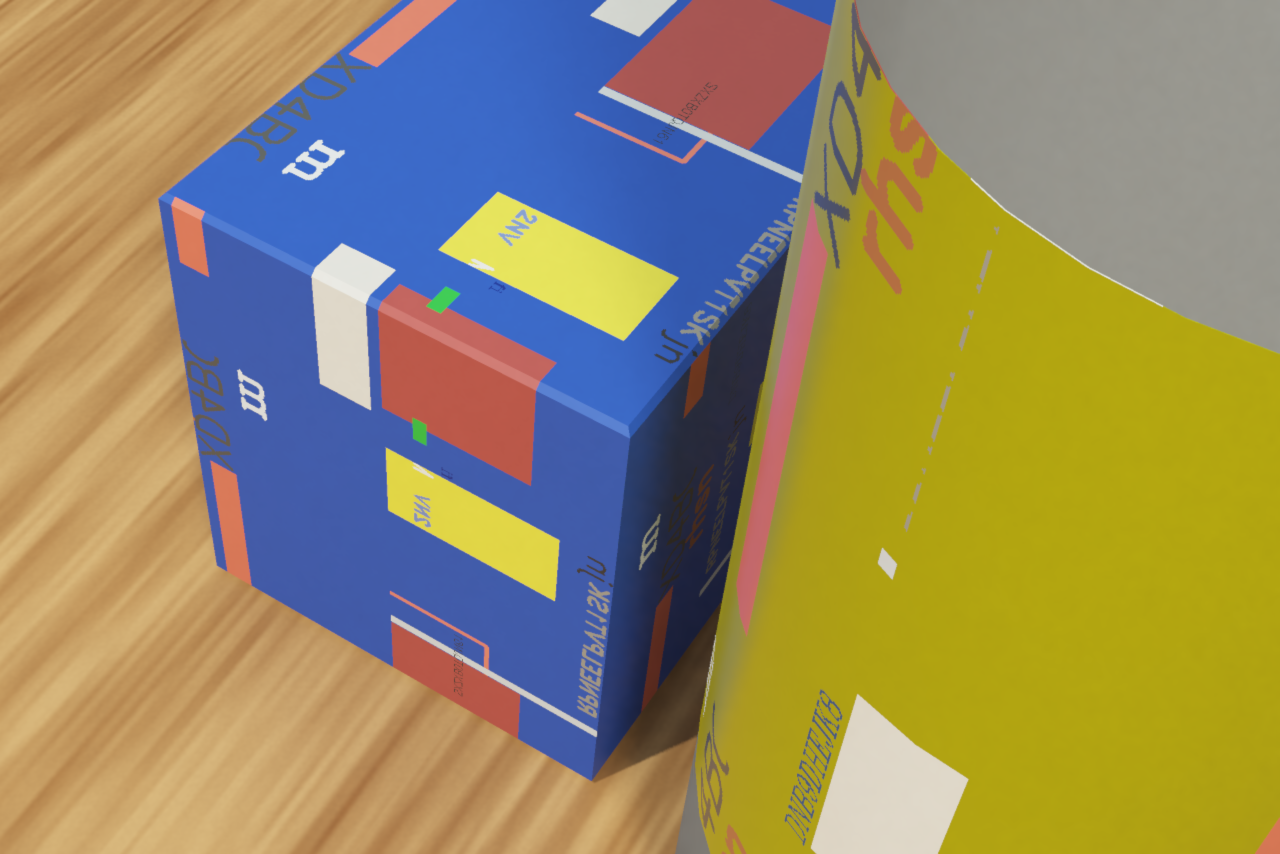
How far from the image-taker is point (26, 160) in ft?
1.090

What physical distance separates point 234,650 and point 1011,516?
16.3 centimetres

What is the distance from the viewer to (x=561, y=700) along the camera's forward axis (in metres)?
0.247

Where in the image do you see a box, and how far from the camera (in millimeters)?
(501, 338), 209 millimeters

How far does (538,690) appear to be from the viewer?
0.248 meters

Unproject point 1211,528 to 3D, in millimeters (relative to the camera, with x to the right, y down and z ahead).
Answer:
(38, 7, 121)

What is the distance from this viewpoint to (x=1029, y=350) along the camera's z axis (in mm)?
121

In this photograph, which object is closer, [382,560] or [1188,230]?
[1188,230]

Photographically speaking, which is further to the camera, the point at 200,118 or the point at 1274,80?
the point at 200,118

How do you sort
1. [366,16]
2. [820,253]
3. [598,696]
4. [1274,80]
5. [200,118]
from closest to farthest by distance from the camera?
[1274,80]
[820,253]
[598,696]
[200,118]
[366,16]

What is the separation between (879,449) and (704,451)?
9.2 cm

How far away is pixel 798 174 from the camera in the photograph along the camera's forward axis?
0.231 metres

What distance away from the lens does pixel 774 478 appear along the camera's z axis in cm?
16.3

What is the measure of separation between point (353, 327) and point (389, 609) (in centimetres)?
5.4

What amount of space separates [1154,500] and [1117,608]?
0.012 meters

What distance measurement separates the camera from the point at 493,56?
9.53 inches

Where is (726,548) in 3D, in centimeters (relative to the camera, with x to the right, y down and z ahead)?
(1.3, 1.8, 26.6)

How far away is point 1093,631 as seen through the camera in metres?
0.134
